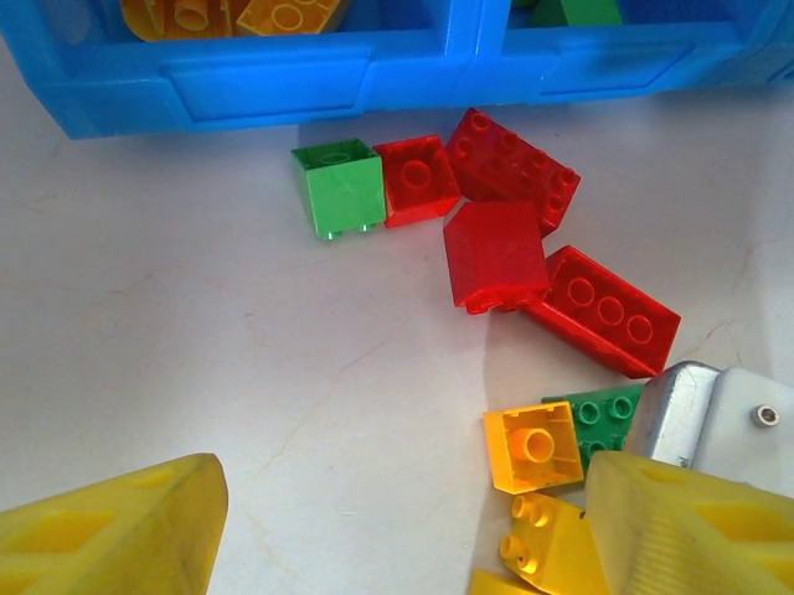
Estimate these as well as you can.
Q: Once the picture is rotated 180 degrees, which would have the larger top-origin y pixel value, the red lego at column 591, row 309 or the green lego at column 340, row 174?
Options: the red lego | the green lego
A: the green lego
Q: Would a robot be mistaken if it reported that the red lego at column 591, row 309 appears left of the green lego at column 340, row 174 in the camera image?
Options: yes | no
A: yes
Q: From this camera angle, which side of the green lego at column 340, row 174 should you search to find the red lego at column 591, row 309: right or left?
Options: left | right
A: right
